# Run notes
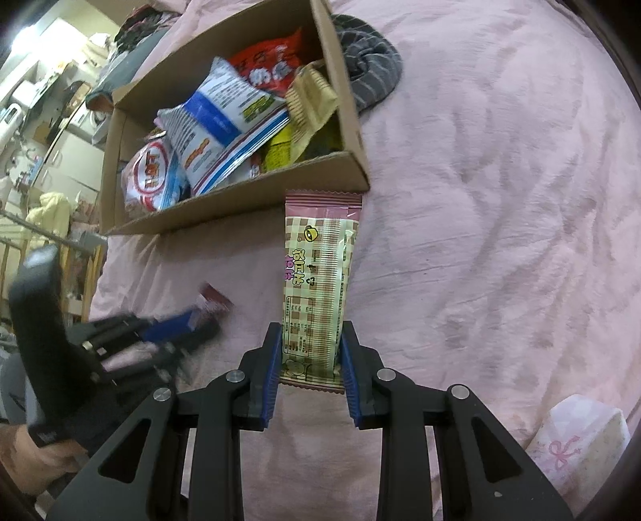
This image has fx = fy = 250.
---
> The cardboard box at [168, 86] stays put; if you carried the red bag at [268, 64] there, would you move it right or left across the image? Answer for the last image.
left
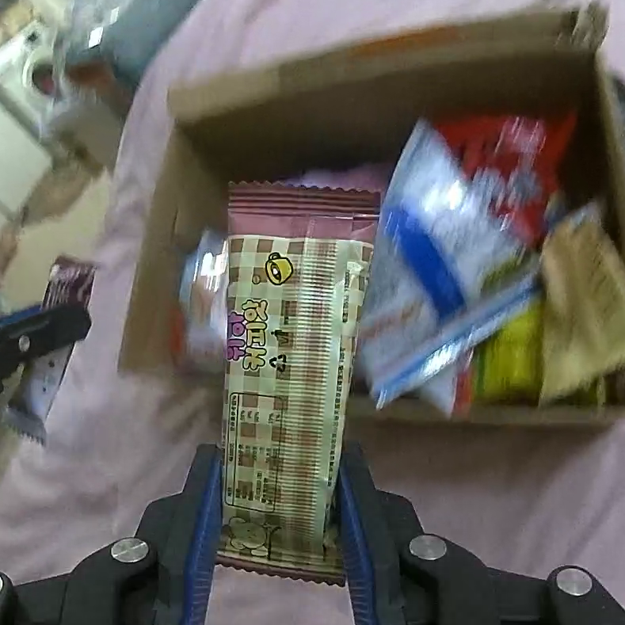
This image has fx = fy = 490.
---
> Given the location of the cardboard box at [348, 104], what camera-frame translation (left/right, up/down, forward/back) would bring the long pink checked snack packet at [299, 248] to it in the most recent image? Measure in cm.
3.8 cm right, then 12.1 cm up, then 16.7 cm forward
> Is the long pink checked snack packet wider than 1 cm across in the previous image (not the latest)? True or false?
true
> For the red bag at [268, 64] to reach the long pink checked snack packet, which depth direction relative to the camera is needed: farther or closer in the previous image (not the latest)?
closer
